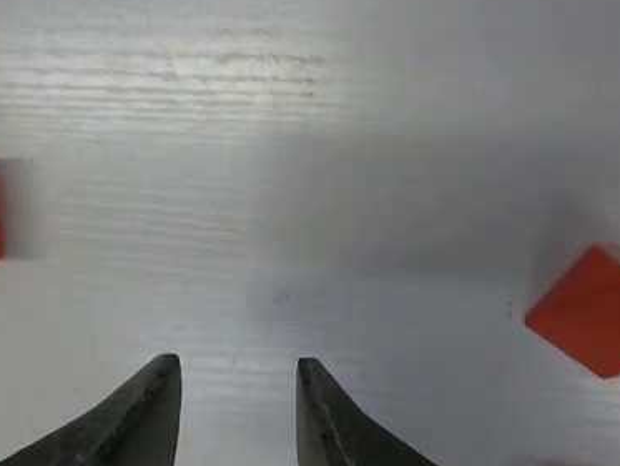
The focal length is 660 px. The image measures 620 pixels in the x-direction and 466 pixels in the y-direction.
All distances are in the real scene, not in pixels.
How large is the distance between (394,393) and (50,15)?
0.463 ft

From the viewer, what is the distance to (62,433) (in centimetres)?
9.3

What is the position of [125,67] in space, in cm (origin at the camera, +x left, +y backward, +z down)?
(4.9, -17.4, -4.4)

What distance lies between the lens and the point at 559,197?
0.568ft

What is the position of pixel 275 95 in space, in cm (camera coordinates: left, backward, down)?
(0.9, -17.3, -3.5)

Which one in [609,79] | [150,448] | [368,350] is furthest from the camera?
[368,350]

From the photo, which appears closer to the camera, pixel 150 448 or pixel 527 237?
pixel 150 448

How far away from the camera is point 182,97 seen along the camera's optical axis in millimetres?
175

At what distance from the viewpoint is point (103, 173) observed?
0.181 m

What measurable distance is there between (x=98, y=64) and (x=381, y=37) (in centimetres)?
7.4

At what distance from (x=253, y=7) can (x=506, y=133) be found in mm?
71

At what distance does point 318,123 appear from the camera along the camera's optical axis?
0.174 meters

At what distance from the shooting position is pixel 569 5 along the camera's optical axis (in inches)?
6.40

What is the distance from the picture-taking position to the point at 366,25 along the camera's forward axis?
167mm

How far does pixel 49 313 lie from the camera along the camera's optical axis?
194 millimetres

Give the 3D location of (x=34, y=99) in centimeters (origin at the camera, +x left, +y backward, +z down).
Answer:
(7.6, -17.8, -3.7)

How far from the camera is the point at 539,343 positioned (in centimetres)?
18.3

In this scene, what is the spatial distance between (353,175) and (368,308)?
0.038m

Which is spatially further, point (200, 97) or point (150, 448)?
point (200, 97)

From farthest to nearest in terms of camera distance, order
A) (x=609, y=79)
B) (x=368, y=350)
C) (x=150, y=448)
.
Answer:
(x=368, y=350) > (x=609, y=79) > (x=150, y=448)

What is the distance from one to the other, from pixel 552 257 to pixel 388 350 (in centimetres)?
5.1

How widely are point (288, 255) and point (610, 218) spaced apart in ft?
0.276

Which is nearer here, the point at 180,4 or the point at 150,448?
the point at 150,448
